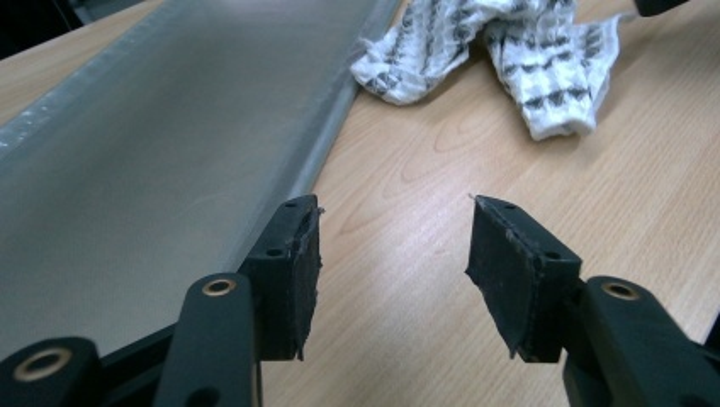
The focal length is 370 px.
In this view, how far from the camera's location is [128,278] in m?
0.188

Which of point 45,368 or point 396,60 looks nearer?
point 45,368

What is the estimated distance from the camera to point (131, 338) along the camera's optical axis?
16.6 cm

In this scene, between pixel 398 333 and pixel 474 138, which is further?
pixel 474 138

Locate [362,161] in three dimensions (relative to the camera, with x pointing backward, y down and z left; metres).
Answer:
(-0.219, -0.025, -0.001)

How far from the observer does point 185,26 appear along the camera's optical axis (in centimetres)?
38.9

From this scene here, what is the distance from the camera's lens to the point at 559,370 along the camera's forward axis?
0.440 ft

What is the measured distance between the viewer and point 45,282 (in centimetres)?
19.4

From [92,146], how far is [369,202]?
217 mm

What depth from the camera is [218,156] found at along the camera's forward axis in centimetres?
24.1

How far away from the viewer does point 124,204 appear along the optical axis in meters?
0.224

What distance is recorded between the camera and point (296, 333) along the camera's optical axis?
0.253 ft

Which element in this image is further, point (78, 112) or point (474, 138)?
point (78, 112)

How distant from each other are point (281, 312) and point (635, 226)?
0.558 feet

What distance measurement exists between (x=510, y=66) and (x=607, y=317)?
204 millimetres

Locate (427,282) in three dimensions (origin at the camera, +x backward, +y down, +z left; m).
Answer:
(-0.164, 0.035, -0.030)

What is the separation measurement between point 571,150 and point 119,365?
0.718 feet
